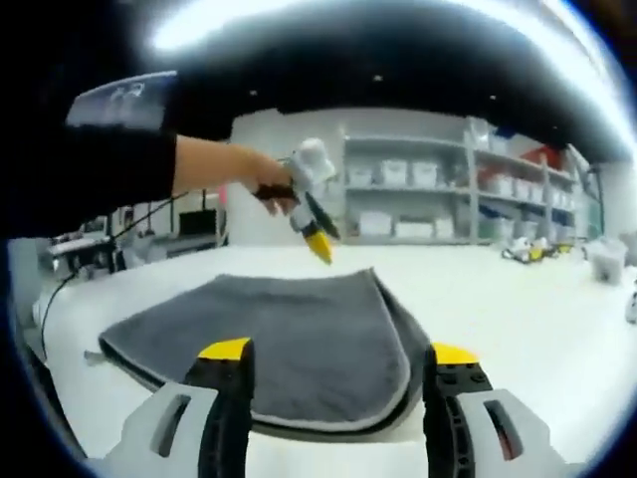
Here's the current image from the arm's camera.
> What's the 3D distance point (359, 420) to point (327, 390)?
approximately 1.6 inches
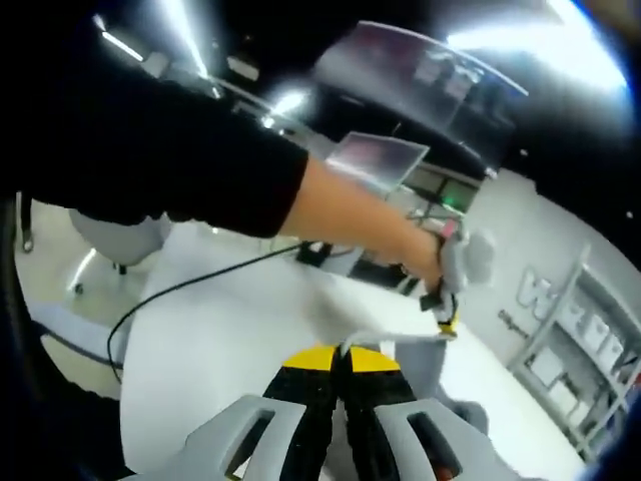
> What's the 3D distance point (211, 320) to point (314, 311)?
approximately 7.4 inches
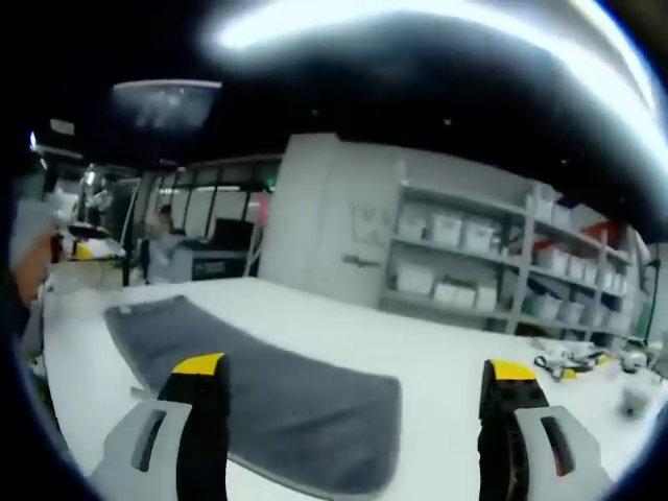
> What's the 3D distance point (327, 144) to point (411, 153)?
approximately 46.2 inches
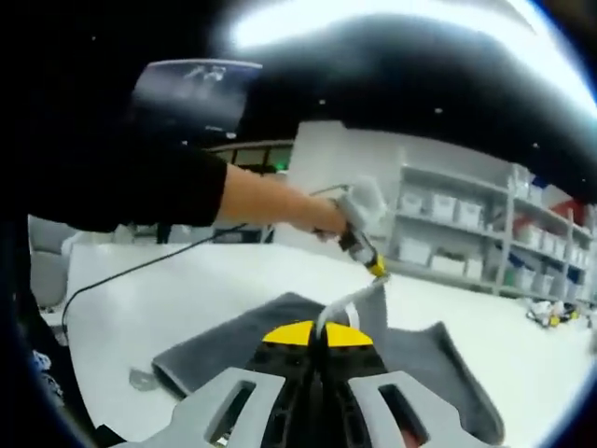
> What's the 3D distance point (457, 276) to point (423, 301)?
approximately 71.9 inches
